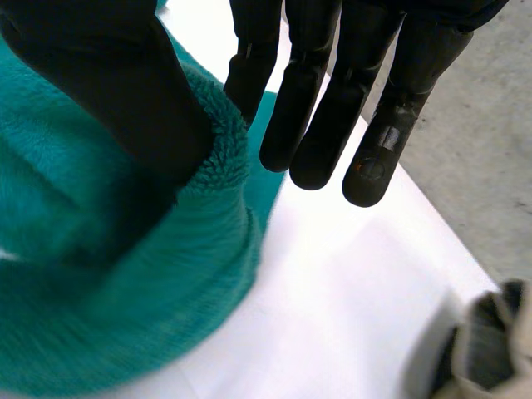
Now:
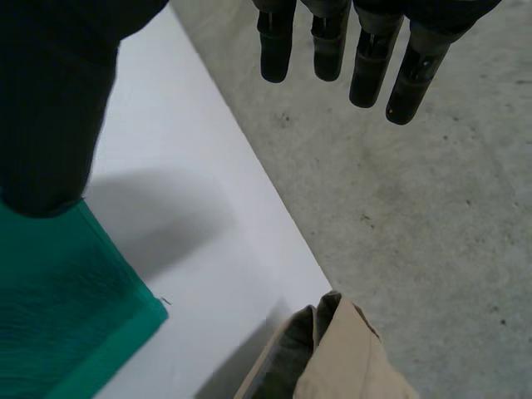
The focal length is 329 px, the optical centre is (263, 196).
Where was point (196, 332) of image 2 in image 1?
[396, 314]
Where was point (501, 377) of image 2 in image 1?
out of view
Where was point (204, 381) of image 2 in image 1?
[411, 351]
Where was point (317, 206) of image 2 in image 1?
[464, 198]
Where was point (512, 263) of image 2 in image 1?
out of view
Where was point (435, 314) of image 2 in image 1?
out of view
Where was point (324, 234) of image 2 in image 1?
[474, 224]
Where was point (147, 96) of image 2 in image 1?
hidden
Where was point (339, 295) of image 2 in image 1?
[520, 282]
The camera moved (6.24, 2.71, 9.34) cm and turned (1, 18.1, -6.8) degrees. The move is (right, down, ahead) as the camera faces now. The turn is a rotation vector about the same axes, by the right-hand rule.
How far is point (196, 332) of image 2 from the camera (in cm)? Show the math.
Same point in image 1: (396, 314)
Lens distortion: small
Without the rotation = (396, 314) rotated by (-1, -18.1, 6.8) degrees = (272, 321)
Shift in x = 272 − 196 = 76 px
Pixels from centre = 272 − 263 = 9 px
Depth = (focal length × move right − pixels from centre × move ahead) / shift = (329 × 6.24 − 9 × 9.34) / 76 = (2052.96 − 84.06) / 76 = 1968.9 / 76 = 25.9 cm
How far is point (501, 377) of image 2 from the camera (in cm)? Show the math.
Same point in image 1: out of view, so can't triangulate
Depth ≈ 50.2 cm
